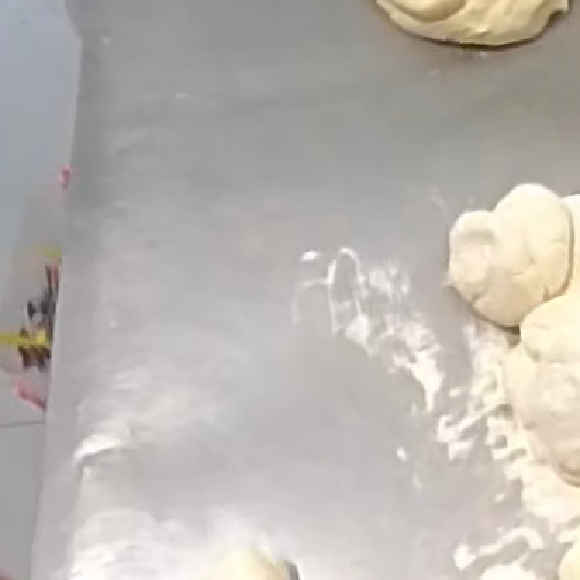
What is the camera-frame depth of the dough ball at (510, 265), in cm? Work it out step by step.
Edge pixels: (516, 187), (516, 328)
True size across the line of sight ≈ 7.5 cm
Size in the image = 328 - 187 = 141 px
Focal length ≈ 1100 px
Depth = focal length × true size / size in the image = 1100 × 7.5 / 141 = 58.5 cm
